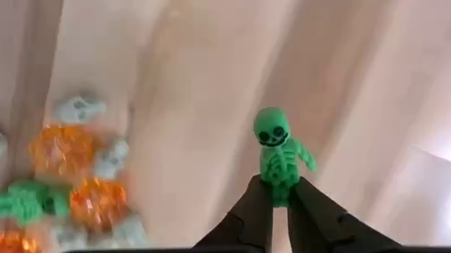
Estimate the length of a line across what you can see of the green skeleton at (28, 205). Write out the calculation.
Actual size ~ 2.0 cm
Edge pixels: (28, 180), (28, 223)
Apparent size = 223 - 180 = 43 px
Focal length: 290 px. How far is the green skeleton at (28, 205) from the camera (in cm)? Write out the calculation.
Distance from the camera = focal length * actual size / apparent size = 290 * 2.0 / 43 = 13.5 cm
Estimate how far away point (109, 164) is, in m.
0.138
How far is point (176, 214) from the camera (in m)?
0.151
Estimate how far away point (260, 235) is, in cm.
6.3
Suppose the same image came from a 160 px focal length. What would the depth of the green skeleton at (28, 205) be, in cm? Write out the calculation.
Distance from the camera = focal length * actual size / apparent size = 160 * 2.0 / 43 = 7.4 cm
